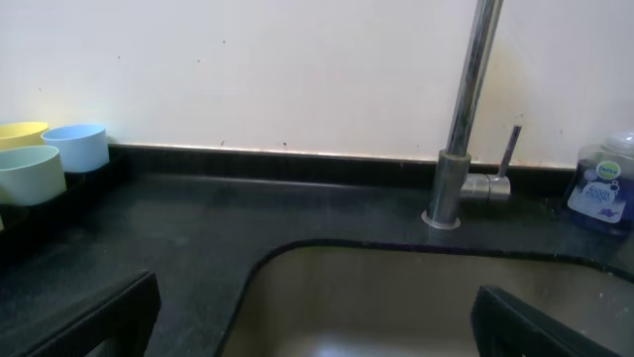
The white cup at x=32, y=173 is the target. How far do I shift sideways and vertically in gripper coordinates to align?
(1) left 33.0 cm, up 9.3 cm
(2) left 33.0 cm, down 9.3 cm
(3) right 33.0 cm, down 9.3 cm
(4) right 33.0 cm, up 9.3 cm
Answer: (2)
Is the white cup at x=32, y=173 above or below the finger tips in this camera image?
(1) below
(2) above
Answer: (2)
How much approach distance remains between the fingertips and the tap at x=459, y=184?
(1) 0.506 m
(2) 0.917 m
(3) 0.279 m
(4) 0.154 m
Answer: (3)
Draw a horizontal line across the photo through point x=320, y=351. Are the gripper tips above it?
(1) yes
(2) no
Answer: (1)
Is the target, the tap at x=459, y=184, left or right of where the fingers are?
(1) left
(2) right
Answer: (2)
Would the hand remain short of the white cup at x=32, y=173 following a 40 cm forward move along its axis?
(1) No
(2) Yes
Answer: (1)
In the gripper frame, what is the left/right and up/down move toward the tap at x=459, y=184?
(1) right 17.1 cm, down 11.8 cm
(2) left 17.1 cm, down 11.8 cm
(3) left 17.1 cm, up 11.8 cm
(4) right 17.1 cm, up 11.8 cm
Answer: (1)
